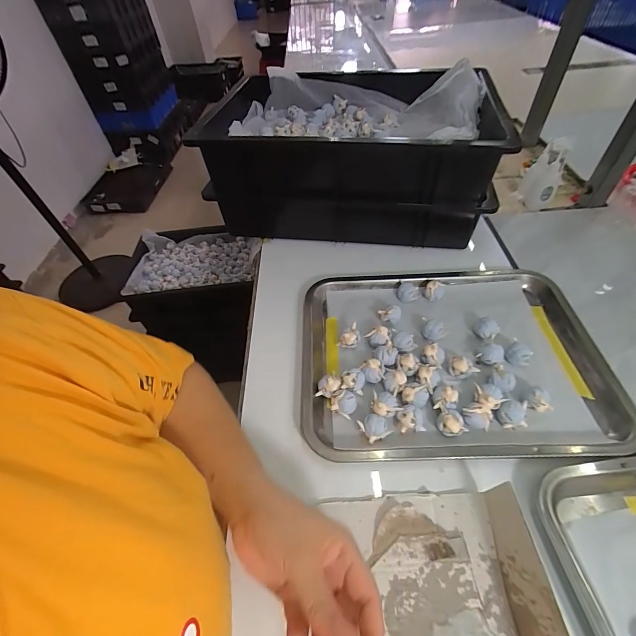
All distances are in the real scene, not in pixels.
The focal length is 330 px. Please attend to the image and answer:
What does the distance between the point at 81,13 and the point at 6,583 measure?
2.738 meters

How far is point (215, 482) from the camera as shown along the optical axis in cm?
27.6

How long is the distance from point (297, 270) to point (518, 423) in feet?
1.316

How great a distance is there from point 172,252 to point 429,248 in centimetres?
85.0

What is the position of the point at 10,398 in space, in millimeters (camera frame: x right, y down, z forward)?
(-157, 41, 170)

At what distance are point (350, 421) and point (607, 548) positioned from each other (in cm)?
24.6

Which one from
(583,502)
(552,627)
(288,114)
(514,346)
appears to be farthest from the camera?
(288,114)

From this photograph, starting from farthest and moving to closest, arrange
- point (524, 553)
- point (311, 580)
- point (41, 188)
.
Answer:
1. point (41, 188)
2. point (524, 553)
3. point (311, 580)

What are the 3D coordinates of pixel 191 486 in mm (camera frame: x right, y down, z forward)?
(-93, 124, 245)

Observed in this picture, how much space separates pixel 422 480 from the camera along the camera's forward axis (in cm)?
33.7

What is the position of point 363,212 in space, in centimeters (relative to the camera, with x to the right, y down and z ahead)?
(7.7, -17.9, 56.1)

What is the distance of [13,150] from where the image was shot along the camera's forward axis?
1406mm

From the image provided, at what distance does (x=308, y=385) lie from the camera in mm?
390

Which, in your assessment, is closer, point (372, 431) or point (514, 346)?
point (372, 431)

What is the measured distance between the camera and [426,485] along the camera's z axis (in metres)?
0.335

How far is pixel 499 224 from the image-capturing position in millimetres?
594

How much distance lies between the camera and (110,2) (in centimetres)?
179.7

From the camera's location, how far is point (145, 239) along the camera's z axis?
1062 mm

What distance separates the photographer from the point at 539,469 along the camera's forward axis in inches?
12.75

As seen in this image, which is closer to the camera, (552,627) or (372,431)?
(552,627)

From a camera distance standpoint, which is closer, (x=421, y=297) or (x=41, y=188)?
(x=421, y=297)

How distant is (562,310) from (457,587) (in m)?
0.366

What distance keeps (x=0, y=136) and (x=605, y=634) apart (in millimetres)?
2151
